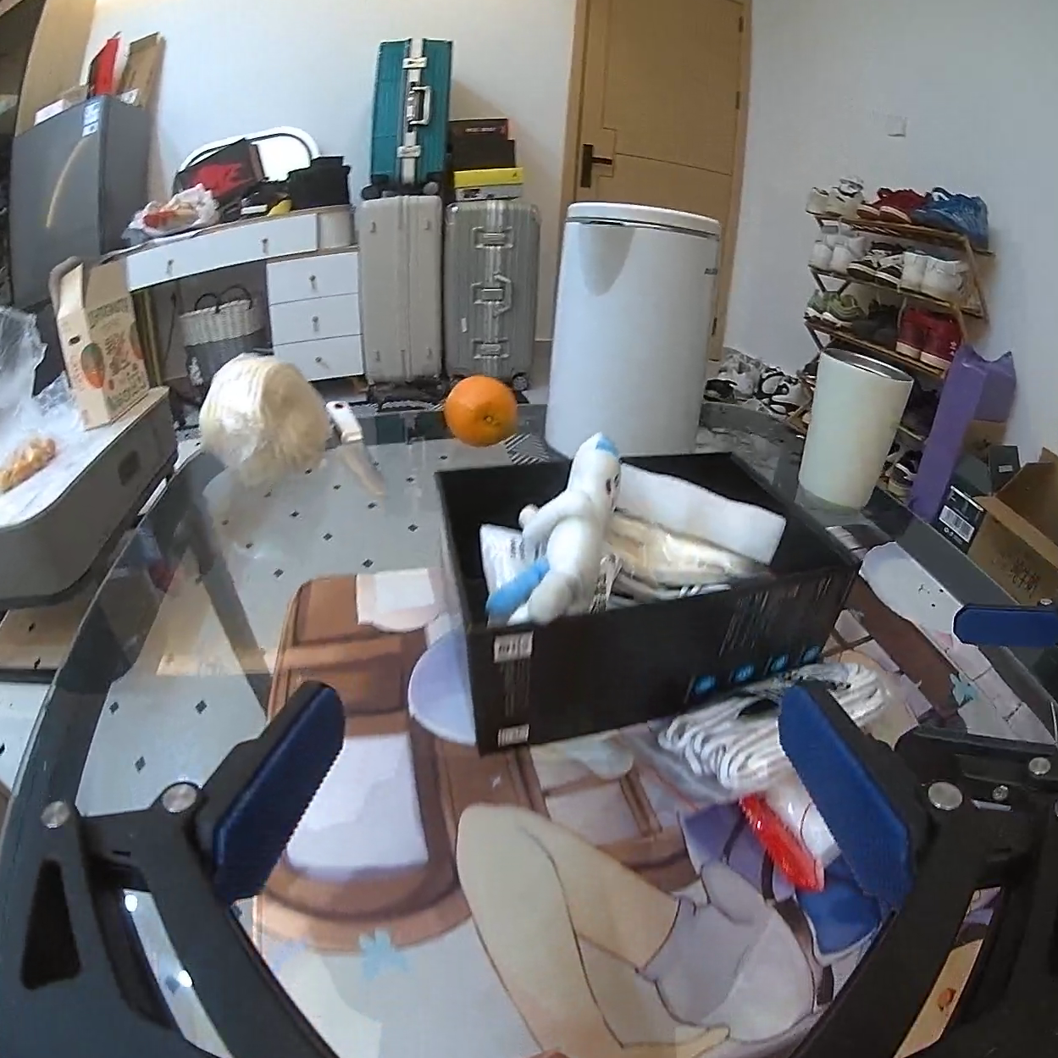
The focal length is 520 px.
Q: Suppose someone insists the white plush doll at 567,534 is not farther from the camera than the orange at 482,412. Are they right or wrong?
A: Right
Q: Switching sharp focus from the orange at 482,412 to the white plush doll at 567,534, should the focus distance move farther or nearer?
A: Nearer
